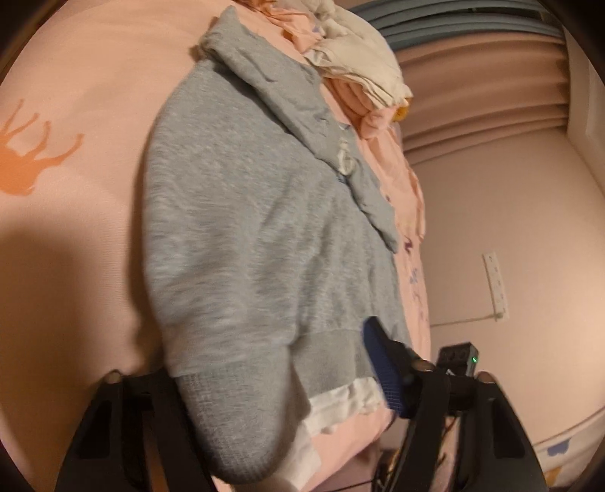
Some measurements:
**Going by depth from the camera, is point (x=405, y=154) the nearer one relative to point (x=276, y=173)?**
no

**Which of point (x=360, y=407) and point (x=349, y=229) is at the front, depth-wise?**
point (x=360, y=407)

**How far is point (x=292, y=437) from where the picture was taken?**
7.7 cm

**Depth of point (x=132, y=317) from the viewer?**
7.4 cm

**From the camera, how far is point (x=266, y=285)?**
12.9 cm

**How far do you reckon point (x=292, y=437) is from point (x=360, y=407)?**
10.3 cm

